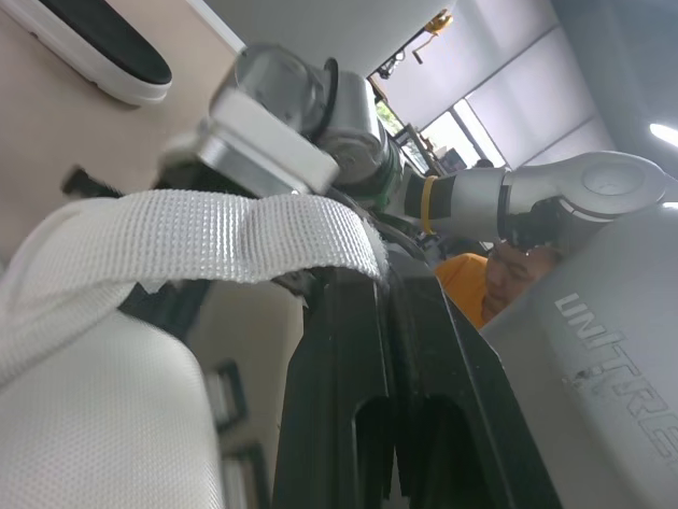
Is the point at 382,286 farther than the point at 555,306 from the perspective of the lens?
No

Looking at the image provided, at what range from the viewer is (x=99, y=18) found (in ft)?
1.10

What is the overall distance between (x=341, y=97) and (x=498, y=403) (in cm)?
22.7

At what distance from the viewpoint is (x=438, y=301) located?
0.233ft

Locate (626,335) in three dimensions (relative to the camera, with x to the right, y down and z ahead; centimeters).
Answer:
(16.6, 4.7, 24.2)

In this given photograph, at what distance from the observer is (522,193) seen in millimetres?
347

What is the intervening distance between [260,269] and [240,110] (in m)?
0.09

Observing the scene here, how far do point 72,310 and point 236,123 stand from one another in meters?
0.08

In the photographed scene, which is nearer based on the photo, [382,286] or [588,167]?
[382,286]

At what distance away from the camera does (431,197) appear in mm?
371

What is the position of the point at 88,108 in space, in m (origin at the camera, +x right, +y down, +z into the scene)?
(-0.182, -0.107, 0.307)

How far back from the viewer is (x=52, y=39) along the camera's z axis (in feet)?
1.00

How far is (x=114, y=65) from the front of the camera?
0.32 meters

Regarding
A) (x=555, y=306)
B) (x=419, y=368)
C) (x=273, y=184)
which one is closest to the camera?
(x=419, y=368)

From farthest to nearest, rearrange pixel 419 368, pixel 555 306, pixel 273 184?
pixel 555 306 → pixel 273 184 → pixel 419 368

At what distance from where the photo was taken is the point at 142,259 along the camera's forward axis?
0.07 metres

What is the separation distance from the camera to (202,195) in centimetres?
7.7

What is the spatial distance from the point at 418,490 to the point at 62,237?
2.90 inches

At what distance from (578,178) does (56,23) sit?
1.340 feet

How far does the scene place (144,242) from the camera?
6.9 centimetres

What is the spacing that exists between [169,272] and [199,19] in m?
0.75

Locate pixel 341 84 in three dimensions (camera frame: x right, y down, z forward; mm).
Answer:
(2, -103, 256)
